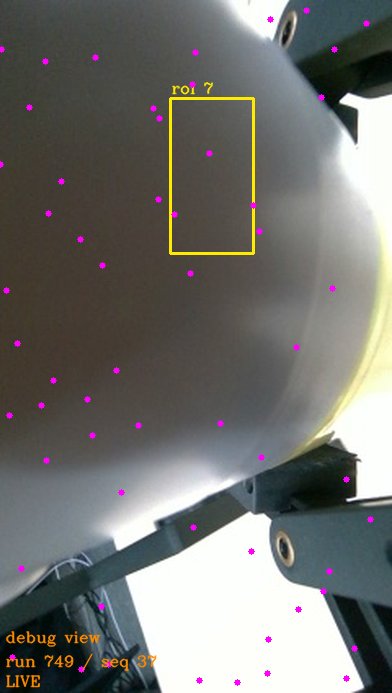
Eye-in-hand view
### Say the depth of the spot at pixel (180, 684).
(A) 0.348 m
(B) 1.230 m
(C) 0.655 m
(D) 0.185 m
A

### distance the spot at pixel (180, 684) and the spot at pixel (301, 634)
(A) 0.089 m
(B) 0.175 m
B

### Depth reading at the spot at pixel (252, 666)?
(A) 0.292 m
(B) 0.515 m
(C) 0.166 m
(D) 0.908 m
A

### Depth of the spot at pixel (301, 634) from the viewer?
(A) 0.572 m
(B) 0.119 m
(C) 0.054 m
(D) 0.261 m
D

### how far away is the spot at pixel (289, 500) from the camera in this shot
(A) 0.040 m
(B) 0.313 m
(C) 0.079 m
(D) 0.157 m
C

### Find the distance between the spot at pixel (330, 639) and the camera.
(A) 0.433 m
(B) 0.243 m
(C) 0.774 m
B

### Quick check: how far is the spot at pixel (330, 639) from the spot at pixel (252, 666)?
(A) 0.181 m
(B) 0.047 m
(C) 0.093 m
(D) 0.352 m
C

